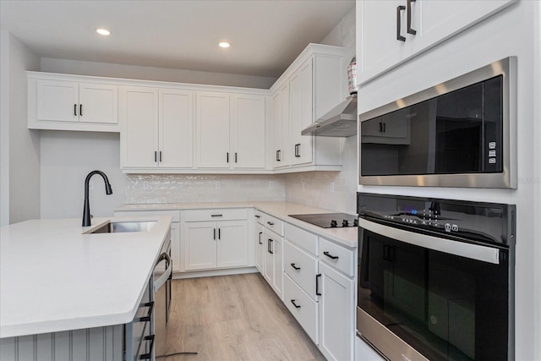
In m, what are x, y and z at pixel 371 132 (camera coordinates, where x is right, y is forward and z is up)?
(0.42, 1.26, 0.20)

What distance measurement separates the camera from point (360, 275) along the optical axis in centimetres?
136

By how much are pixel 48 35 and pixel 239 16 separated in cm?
212

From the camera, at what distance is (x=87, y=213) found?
2.05 meters

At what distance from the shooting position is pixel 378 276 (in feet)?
4.04

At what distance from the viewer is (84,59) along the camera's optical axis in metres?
3.85

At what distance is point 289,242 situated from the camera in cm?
250

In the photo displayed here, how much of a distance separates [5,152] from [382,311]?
380 centimetres

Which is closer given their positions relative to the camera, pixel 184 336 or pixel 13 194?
pixel 184 336

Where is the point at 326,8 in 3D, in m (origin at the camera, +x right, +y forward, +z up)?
(0.50, 2.70, 1.53)

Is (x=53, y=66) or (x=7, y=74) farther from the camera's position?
(x=53, y=66)

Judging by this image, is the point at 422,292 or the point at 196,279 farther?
the point at 196,279

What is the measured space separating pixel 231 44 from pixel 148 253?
277 centimetres

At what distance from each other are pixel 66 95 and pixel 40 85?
0.93 feet

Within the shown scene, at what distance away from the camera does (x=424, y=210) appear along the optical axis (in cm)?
96

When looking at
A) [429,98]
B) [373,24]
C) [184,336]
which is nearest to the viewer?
[429,98]

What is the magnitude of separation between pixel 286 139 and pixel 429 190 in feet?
8.50

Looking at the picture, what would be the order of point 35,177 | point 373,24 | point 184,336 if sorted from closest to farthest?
point 373,24 < point 184,336 < point 35,177

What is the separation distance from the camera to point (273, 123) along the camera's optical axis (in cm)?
405

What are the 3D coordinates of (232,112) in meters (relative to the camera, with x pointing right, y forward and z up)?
(-0.51, 4.04, 0.92)

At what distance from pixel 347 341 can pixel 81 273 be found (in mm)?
1293

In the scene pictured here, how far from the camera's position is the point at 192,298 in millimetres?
3105

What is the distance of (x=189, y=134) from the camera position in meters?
3.90
